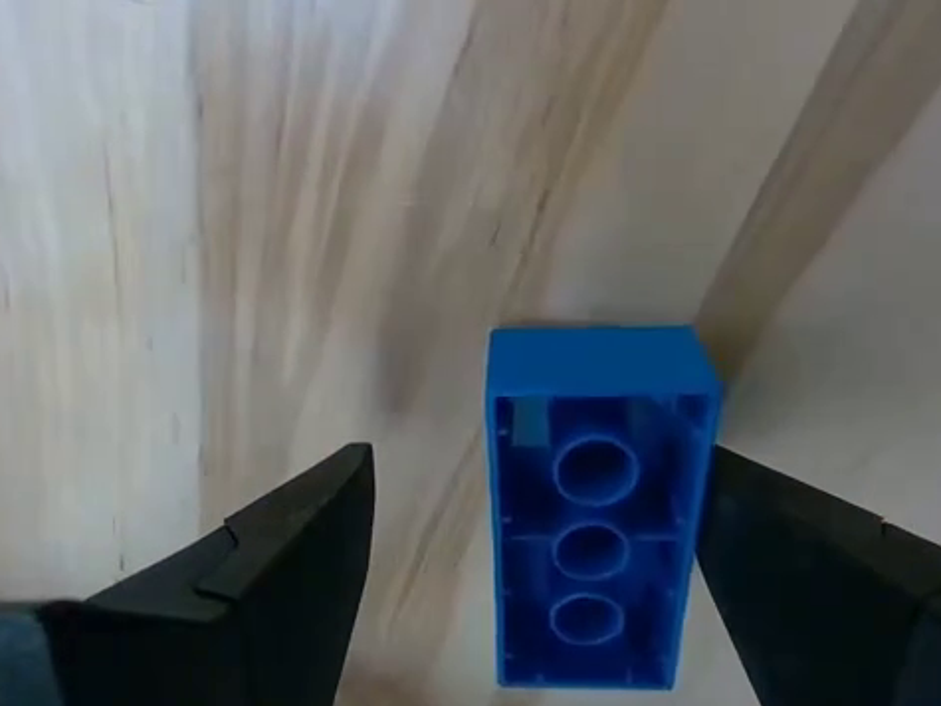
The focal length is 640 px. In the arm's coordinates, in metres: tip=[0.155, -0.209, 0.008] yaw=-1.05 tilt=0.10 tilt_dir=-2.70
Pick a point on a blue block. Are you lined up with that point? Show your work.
Blue block: at (605, 393)
Spot straight below the gripper: (527, 475)
Gap right in the image ≈ 0.011 m
Gap up in the image ≈ 0.020 m
Image right, in the arm's axes = (cos(yaw), sin(yaw)) = (cos(-1.05), sin(-1.05)) = (0.498, -0.867)
Image up, in the arm's axes = (-sin(yaw), cos(yaw)) = (0.867, 0.498)
Move = gap right · image right + gap up · image up = 0.011 · (0.498, -0.867) + 0.020 · (0.867, 0.498) = (0.023, 0.000) m
Target = tip + move = (0.155, -0.209) + (0.023, 0.000) = (0.178, -0.209) m
Distance to move = √(0.023² + 0.000²) = 0.023 m
Lined up (within 0.02 m)? 0.023 ≥ 0.02, so no
